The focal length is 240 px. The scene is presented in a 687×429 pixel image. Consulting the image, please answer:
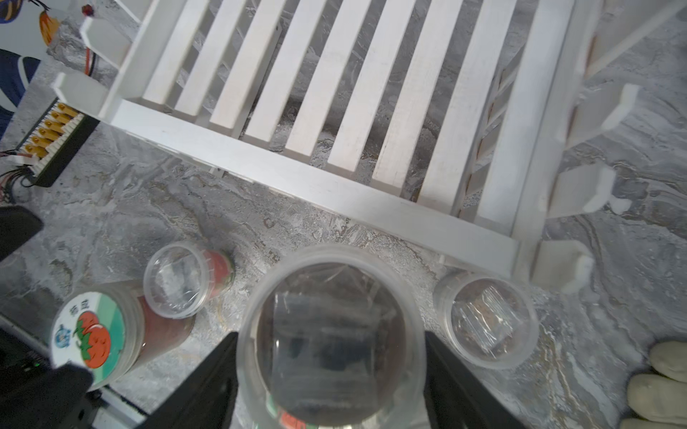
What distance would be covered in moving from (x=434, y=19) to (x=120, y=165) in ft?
1.335

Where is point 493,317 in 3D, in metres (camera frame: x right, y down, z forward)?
(0.133, 0.083, 0.198)

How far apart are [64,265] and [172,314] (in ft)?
0.742

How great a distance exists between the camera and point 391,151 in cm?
15.4

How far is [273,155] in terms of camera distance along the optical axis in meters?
0.154

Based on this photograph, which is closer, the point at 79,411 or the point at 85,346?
the point at 85,346

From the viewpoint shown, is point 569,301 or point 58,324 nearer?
point 58,324

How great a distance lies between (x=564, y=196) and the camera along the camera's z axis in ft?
0.381

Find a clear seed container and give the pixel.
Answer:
[334, 289]

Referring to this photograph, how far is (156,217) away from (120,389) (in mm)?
195

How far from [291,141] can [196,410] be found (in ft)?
0.452

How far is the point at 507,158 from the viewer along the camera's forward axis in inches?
5.61

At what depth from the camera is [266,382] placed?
8.4cm

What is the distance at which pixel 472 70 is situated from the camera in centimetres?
15.7

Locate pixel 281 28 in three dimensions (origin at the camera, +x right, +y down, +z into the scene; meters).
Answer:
(-0.042, -0.138, 0.196)

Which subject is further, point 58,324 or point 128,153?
point 128,153

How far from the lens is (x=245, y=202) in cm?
30.3

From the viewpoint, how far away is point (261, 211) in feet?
0.980
